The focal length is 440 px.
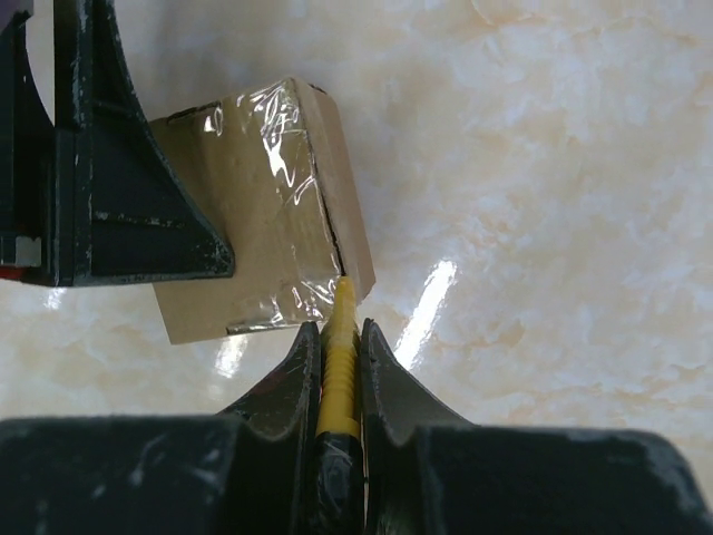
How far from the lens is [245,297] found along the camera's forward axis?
219mm

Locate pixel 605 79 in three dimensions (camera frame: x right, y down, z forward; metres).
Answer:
(0.160, -0.123, 0.277)

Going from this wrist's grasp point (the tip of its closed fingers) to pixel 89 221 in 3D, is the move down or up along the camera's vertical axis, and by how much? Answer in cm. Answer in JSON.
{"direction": "up", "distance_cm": 3.7}

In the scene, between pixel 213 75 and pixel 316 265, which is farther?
pixel 213 75

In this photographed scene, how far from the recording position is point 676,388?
0.32 meters

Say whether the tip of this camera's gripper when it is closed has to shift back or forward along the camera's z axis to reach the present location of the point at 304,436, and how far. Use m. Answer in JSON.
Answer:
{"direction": "back", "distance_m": 0.074}

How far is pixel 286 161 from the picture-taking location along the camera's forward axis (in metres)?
0.20

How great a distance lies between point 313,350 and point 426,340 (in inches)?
7.80

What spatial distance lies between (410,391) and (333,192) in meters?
0.14

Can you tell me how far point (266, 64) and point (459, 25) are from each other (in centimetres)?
12.0

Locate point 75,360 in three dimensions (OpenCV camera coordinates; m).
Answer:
(-0.187, 0.059, 0.287)

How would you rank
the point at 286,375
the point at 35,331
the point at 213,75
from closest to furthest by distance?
the point at 286,375
the point at 213,75
the point at 35,331

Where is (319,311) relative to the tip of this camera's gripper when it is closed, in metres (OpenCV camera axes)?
(-0.015, 0.000, 0.067)

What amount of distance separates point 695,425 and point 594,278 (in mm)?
147

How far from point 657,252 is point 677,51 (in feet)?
0.42

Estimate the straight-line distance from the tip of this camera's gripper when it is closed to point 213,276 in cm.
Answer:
8.4

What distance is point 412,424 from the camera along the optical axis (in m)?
0.07

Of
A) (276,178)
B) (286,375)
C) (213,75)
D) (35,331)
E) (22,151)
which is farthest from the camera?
(35,331)

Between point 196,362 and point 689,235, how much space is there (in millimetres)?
349

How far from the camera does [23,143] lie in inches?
5.57

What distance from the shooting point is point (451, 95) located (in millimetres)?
272

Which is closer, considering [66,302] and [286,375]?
[286,375]

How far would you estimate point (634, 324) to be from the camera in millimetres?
309

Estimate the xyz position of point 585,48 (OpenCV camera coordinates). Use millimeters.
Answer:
(145, -141, 273)

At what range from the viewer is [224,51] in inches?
10.19

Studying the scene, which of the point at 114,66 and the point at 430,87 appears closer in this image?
the point at 114,66

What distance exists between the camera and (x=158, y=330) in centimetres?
28.7
